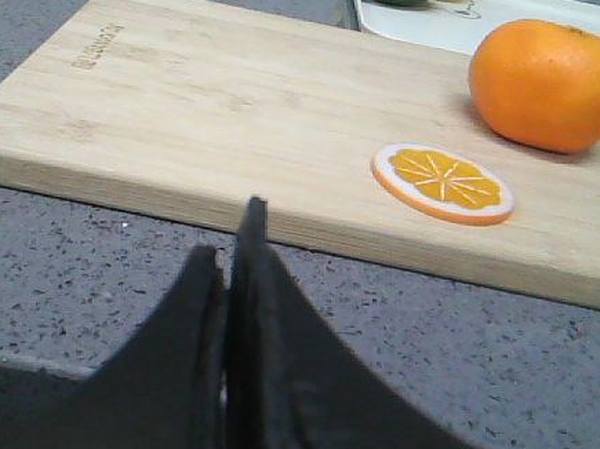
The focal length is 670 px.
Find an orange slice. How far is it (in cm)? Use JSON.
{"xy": [436, 181], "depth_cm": 28.1}
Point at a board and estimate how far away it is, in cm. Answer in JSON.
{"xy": [166, 105], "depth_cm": 30.8}
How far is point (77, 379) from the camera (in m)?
0.18
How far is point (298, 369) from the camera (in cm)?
7.9
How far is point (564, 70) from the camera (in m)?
0.32
